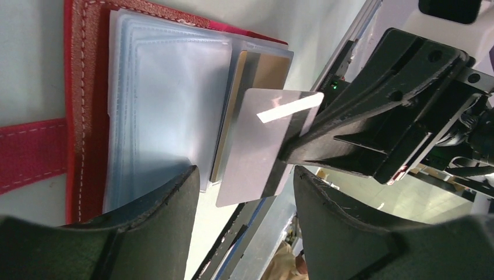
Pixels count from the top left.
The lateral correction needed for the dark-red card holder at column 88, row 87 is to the left.
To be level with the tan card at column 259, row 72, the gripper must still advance 5 cm.
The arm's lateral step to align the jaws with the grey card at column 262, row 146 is 1 cm to the right.
